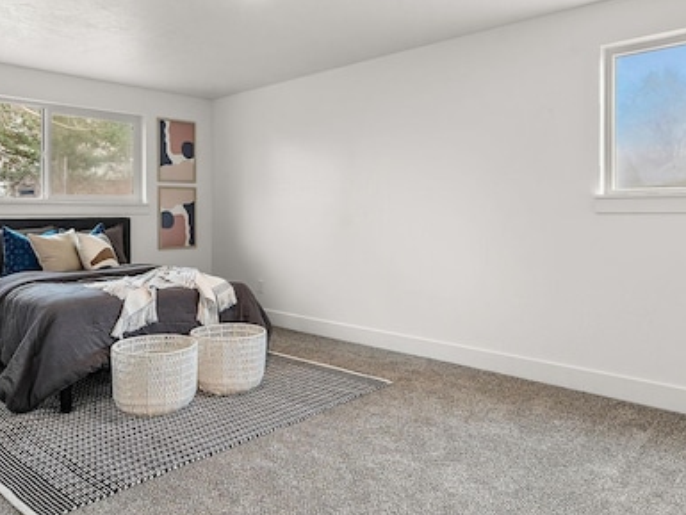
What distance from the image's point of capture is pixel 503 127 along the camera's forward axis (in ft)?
12.6

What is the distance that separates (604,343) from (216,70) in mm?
3619

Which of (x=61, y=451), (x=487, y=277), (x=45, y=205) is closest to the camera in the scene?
(x=61, y=451)

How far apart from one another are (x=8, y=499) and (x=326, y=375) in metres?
2.06

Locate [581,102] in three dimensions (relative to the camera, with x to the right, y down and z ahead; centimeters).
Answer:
(143, -94, 349)

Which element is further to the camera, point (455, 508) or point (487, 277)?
point (487, 277)

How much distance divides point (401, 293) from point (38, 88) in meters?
3.49

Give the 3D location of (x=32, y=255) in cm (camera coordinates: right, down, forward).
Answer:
(-238, -2, 432)

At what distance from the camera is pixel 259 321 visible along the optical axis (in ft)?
13.0

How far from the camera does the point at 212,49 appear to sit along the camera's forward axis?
4190 millimetres

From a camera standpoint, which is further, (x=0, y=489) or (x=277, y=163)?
(x=277, y=163)

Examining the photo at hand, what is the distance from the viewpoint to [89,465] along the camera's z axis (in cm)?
242

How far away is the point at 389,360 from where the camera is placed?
13.9 feet

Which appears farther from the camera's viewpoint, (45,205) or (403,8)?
(45,205)

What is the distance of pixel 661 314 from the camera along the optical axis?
3.27 meters

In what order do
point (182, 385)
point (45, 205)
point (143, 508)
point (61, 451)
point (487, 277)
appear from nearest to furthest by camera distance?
point (143, 508) → point (61, 451) → point (182, 385) → point (487, 277) → point (45, 205)

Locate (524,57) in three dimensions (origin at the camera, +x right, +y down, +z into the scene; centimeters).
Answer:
(116, -129, 371)

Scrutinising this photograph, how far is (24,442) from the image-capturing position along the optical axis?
2.65 m

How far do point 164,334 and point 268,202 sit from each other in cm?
238

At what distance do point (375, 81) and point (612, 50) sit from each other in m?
1.78

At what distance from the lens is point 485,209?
3.96 m

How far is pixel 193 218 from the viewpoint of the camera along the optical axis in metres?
5.98

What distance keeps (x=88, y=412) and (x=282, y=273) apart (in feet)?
8.65
